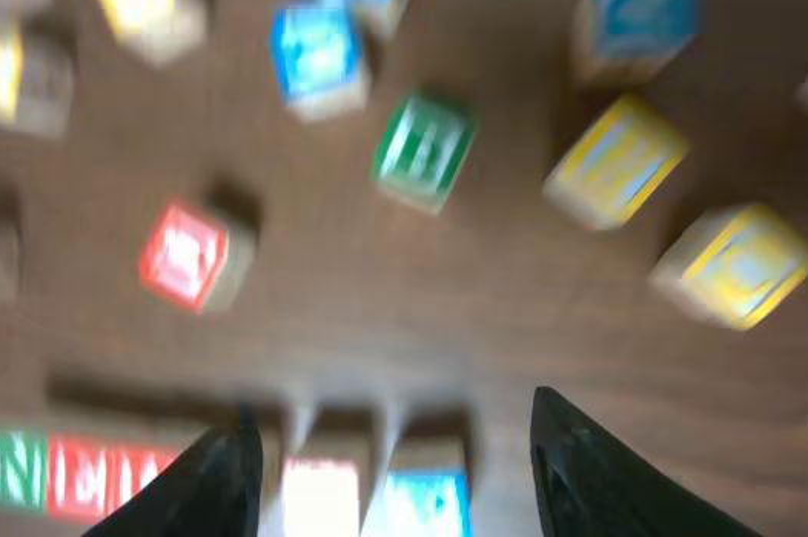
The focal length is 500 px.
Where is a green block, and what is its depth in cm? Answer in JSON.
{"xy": [426, 143], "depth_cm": 18.3}
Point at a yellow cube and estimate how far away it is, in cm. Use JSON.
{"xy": [630, 148], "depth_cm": 17.4}
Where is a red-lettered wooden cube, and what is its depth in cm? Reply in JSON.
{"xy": [82, 459], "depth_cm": 20.3}
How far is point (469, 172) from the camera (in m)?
0.211
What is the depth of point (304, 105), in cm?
20.1
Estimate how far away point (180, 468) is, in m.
0.070
